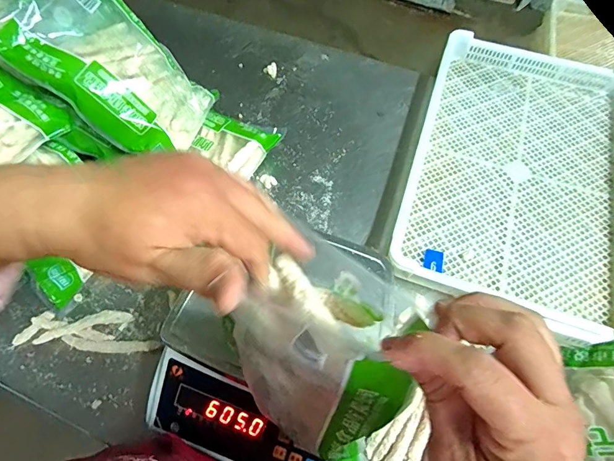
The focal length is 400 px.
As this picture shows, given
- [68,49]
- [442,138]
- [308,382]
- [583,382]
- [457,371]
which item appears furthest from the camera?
[442,138]

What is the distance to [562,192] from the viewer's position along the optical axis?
2.561 ft

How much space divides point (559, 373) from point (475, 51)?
904 millimetres

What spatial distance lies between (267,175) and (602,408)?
0.594 meters

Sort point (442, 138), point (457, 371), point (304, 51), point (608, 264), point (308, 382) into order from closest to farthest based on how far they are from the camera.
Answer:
1. point (457, 371)
2. point (308, 382)
3. point (608, 264)
4. point (442, 138)
5. point (304, 51)

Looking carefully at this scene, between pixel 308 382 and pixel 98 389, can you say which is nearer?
pixel 308 382

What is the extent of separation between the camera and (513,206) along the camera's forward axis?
760mm

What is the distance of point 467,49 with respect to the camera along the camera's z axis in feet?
3.027

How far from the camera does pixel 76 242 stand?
0.205 meters

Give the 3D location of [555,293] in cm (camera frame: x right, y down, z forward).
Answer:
(40.6, 10.3, 68.0)

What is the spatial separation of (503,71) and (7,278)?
0.998 meters

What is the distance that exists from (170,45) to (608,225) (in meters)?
0.994

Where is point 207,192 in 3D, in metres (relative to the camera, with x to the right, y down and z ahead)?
(-0.056, -0.021, 0.221)

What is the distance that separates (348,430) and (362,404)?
0.147 feet

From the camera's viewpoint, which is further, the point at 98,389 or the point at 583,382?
the point at 98,389

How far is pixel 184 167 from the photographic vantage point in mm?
223

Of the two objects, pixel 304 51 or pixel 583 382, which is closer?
pixel 583 382

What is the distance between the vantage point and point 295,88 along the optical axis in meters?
0.895

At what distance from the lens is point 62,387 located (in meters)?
0.595

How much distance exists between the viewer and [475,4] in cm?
247.1

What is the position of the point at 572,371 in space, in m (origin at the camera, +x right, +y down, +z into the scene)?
(0.282, 0.150, 0.442)

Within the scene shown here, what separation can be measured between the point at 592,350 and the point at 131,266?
478 millimetres

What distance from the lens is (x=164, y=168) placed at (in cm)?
22.4
